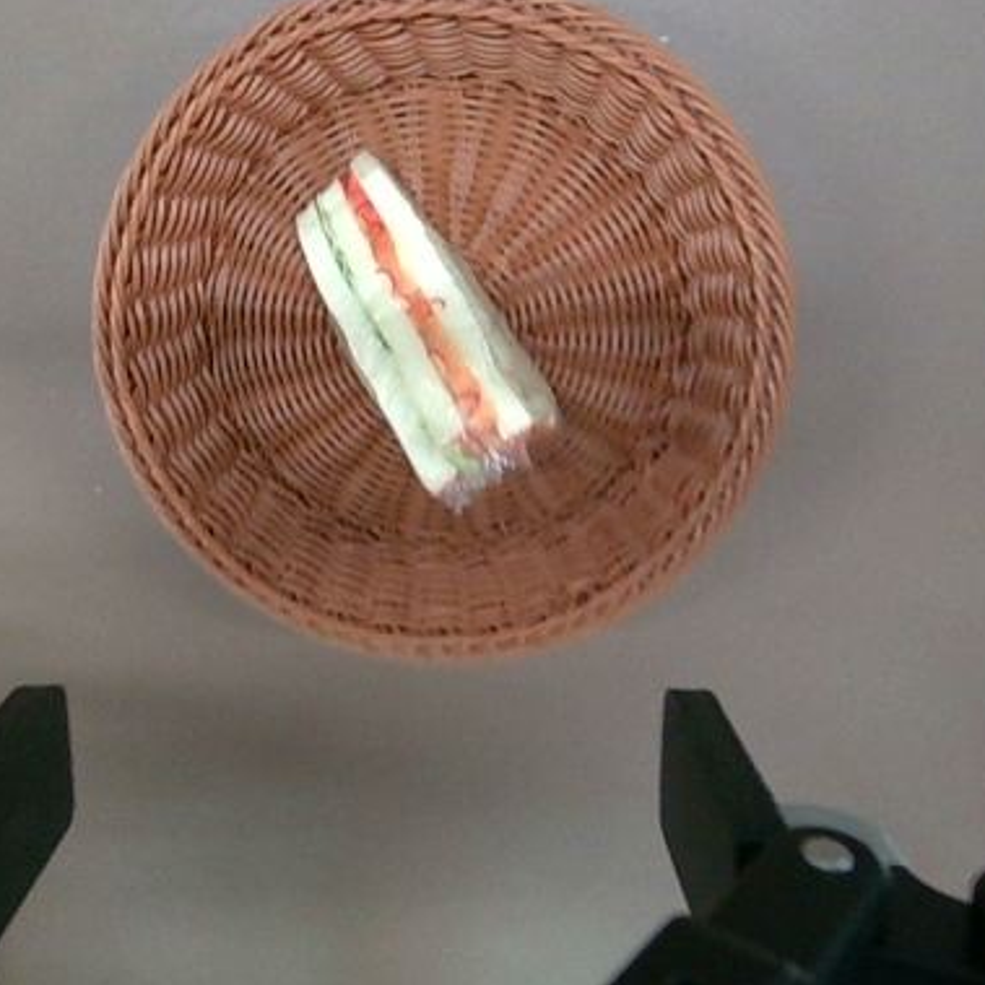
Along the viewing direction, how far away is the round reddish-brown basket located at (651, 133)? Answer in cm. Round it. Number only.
42
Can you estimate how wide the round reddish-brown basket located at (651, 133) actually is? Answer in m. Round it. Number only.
0.29
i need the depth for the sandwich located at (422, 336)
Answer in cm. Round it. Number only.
38
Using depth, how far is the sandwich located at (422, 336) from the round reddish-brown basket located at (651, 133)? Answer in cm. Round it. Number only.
13
